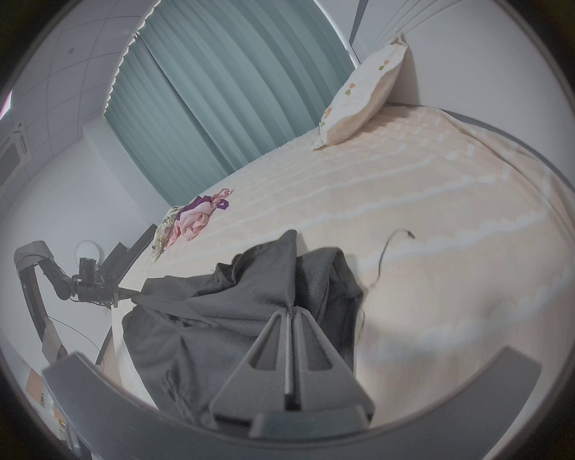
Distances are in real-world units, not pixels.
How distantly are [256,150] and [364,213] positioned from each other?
1602 mm

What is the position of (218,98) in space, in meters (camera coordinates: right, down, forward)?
(-0.661, -1.276, 1.153)

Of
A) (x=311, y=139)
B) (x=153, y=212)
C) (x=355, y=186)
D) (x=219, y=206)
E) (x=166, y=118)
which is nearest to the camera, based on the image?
(x=355, y=186)

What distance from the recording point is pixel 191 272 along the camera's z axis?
30.2cm

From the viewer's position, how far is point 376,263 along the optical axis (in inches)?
4.82

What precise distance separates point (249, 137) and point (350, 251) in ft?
5.386

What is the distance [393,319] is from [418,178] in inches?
7.23

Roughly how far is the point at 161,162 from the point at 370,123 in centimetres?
254.3

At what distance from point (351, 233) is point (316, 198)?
10.6 centimetres

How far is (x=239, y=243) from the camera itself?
0.277 metres

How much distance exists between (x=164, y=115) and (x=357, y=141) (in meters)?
2.165

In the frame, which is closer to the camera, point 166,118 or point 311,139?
point 311,139

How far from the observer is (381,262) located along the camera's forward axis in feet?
0.393

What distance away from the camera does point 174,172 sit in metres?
1.842

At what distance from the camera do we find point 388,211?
6.16 inches

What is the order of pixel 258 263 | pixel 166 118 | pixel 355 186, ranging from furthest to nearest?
pixel 166 118, pixel 355 186, pixel 258 263

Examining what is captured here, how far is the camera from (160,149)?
62.36 inches

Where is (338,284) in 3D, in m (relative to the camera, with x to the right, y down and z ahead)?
(0.040, 0.042, 0.111)

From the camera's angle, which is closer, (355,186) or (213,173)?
(355,186)

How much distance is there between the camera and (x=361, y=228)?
0.159 metres

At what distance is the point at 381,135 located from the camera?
0.326 metres

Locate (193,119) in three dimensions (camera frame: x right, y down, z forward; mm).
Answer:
(-1023, -1214, 1321)

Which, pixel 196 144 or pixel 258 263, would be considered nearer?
pixel 258 263
